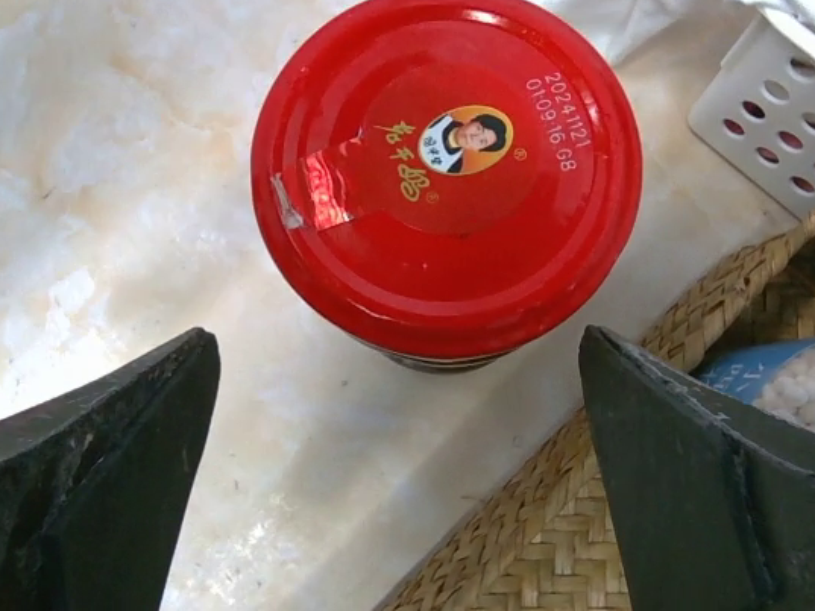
Measured sideways from the fingers, the position of the white basket located at 779,114 is 4.6 inches to the right.
Along the tool axis, the white basket located at 779,114 sits beyond the tool tip by 3.2 inches.
